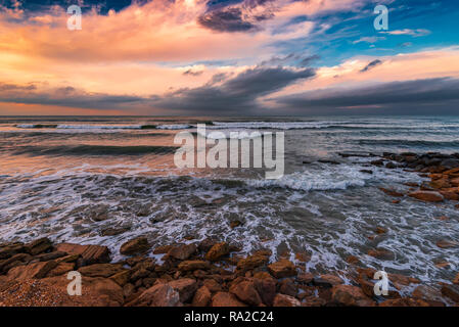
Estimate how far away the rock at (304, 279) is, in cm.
321.1
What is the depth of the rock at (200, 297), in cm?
265.8
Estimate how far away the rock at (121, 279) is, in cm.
313.3
